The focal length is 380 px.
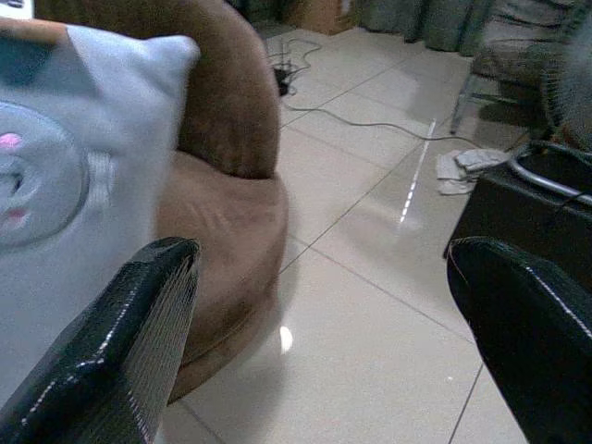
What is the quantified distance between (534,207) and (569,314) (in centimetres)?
92.2

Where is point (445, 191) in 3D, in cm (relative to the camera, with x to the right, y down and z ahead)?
(52.1, -9.6, 130.4)

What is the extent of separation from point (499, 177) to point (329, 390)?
24.53 inches

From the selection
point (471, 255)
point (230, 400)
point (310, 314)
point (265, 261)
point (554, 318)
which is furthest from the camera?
point (310, 314)

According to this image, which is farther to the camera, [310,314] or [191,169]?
[310,314]

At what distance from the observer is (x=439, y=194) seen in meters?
1.298

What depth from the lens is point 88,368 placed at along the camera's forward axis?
0.055 m

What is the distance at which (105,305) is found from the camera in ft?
0.211

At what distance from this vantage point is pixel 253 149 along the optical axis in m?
0.715

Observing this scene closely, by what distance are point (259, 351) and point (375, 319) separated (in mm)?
292

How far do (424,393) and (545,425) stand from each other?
839mm

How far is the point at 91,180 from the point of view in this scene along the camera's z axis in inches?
8.08

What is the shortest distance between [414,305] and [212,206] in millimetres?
585

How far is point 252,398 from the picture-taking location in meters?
0.796

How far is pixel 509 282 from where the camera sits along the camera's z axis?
0.076 metres

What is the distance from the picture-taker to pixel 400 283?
1014mm

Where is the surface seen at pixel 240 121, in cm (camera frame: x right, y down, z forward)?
(-9.8, -17.8, 68.5)

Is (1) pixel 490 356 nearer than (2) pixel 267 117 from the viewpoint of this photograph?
Yes

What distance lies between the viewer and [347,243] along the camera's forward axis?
1.121 meters

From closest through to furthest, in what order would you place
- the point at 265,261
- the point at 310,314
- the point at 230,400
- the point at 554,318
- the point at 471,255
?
the point at 554,318 → the point at 471,255 → the point at 265,261 → the point at 230,400 → the point at 310,314

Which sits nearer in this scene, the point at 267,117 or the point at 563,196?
the point at 267,117

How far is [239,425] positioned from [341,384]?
0.229 m

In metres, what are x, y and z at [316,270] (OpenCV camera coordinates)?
(0.060, 0.140, 1.042)
